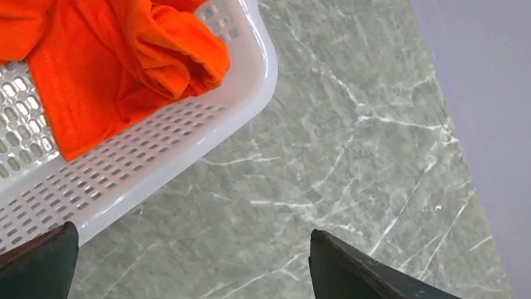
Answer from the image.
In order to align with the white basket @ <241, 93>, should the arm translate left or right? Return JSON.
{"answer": "right"}
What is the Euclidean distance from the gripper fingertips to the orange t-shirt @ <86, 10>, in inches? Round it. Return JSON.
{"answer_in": 9}
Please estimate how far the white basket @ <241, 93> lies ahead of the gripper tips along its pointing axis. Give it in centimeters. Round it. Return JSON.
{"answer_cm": 15}
